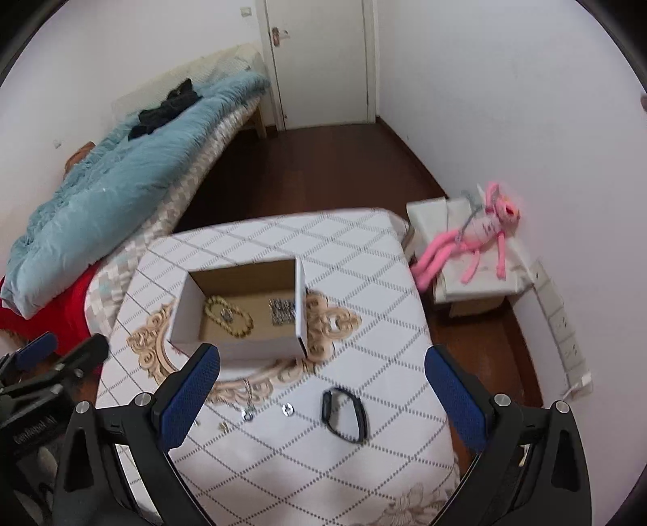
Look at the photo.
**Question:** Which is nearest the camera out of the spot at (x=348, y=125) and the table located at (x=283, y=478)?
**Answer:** The table located at (x=283, y=478).

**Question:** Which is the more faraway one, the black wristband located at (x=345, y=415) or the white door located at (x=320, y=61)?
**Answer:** The white door.

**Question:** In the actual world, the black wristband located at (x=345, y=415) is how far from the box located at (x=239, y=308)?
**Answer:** 218 millimetres.

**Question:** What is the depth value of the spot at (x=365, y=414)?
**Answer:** 265 millimetres.

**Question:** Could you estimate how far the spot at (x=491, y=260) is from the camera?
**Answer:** 687 millimetres.

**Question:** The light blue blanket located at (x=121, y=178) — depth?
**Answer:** 464 millimetres.

